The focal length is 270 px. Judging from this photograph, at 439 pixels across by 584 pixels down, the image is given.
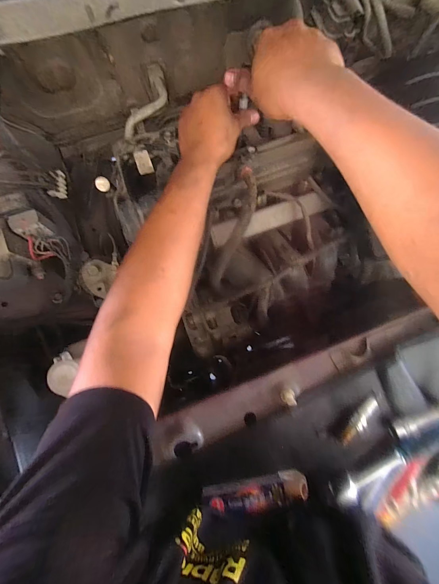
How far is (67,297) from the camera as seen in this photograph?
18.94 inches

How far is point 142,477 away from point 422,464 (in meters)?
0.33

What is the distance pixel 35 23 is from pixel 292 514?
1.971 feet

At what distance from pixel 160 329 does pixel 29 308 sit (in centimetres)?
33.3

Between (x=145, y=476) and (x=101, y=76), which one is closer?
(x=145, y=476)

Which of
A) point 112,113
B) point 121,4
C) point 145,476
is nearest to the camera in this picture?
point 145,476

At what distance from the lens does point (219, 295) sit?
0.46 meters

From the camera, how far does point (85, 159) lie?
58.1 cm

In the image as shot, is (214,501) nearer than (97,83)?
Yes

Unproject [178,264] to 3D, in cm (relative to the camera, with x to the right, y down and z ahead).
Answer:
(-4.7, -3.2, 31.3)

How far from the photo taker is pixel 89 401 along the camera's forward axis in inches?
8.90

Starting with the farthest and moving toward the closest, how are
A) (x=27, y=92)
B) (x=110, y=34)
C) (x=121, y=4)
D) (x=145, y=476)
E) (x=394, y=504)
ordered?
(x=27, y=92) → (x=110, y=34) → (x=394, y=504) → (x=121, y=4) → (x=145, y=476)

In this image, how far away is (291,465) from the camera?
13.18 inches

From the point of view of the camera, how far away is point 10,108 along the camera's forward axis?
49.7cm

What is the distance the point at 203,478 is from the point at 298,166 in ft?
1.62

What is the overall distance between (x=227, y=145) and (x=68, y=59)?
35.7cm

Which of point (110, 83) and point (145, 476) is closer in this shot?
point (145, 476)

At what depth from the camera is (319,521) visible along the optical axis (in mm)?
300

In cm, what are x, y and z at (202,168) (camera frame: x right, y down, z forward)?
(-2.1, -15.2, 33.5)

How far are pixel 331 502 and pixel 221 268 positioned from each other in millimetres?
319

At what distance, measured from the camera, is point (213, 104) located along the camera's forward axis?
1.110ft

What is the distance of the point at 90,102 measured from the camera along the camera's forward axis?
54.2cm

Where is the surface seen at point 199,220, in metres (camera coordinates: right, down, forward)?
(-0.025, -0.088, 0.337)
